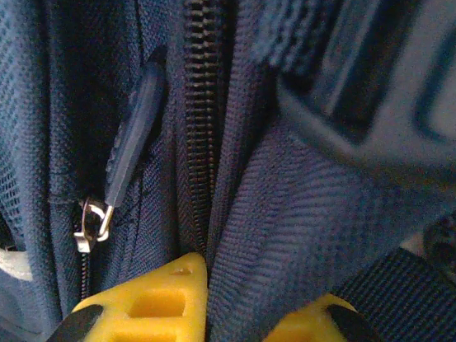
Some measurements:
The zipper seen at column 202, row 71 lies at roughly 7 cm from the camera.
To point right at the zipper seen at column 202, row 71, I need to shift 0 cm left and 6 cm up.
